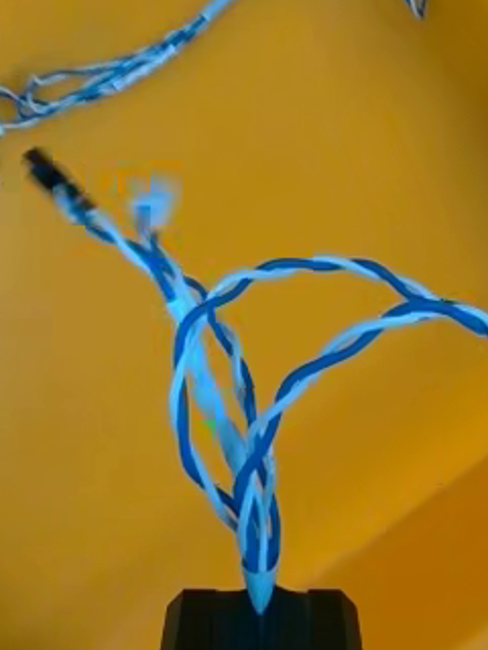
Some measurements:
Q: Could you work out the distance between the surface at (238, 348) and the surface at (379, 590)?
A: 0.095 m
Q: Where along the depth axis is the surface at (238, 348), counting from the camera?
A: 0.278 m
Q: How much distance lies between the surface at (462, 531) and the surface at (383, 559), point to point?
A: 0.032 m
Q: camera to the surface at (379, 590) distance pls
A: 0.284 m
